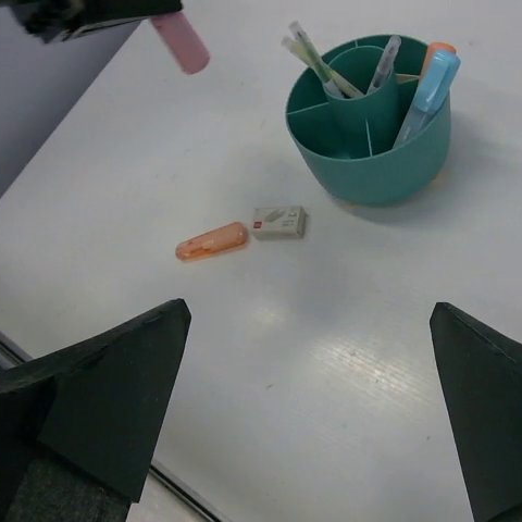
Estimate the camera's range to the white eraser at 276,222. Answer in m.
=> 0.446 m
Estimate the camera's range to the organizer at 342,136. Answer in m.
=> 0.406 m
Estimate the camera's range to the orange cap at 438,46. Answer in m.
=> 0.335 m
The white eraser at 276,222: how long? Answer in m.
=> 0.058 m
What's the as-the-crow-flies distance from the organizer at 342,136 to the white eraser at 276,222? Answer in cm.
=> 11.0 cm
